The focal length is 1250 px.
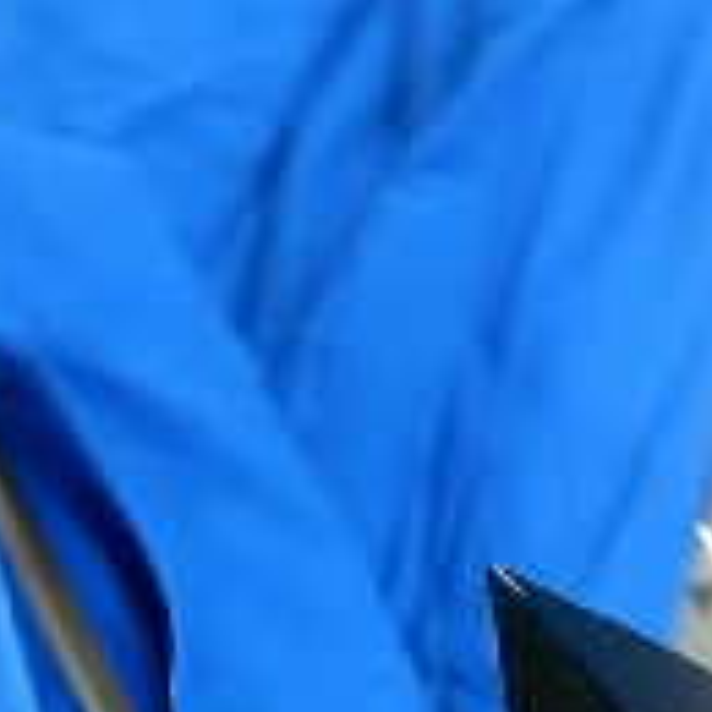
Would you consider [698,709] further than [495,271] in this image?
No

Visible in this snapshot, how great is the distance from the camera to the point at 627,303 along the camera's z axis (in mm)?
430

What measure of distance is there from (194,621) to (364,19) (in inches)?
9.90

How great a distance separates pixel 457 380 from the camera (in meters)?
0.45

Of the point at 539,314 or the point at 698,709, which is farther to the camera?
the point at 539,314

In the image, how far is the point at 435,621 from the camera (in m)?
0.42

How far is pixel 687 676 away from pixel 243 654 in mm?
250

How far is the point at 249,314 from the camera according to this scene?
18.65 inches

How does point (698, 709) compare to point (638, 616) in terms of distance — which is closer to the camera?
point (698, 709)

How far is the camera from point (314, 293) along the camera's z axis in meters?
0.47

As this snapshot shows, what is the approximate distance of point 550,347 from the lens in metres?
0.44

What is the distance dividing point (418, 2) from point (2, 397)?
0.23m

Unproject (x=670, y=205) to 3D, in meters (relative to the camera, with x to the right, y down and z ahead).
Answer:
(0.102, -0.049, 0.435)

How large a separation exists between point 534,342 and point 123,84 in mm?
193

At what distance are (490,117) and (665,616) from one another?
0.589ft

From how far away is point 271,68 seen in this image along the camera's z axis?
19.20 inches

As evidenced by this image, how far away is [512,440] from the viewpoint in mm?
432

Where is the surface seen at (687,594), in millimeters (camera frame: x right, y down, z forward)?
(102, 74, 400)

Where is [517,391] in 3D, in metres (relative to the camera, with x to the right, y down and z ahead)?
(0.054, 0.012, 0.436)

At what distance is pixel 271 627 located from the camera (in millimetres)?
353

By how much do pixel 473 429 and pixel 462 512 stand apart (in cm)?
2.9
